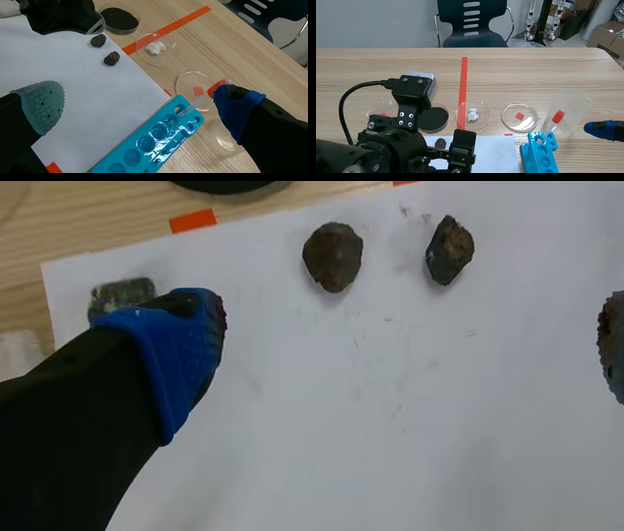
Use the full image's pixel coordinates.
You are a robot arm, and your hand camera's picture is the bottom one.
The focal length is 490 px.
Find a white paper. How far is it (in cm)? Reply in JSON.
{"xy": [406, 475], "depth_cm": 21.1}
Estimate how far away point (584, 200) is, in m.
0.227
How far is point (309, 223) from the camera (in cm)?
21.9
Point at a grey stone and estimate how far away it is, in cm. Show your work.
Location: (119, 296)
Opposite edges: (88, 306), (153, 283)
Size in pixels = sqrt((153 - 88)**2 + (306 - 283)**2) = 69 px
Physical size ~ 2.7 cm
Depth = focal length * physical size / size in pixels = 490 * 2.7 / 69 = 19.2 cm
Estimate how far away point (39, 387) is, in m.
0.064
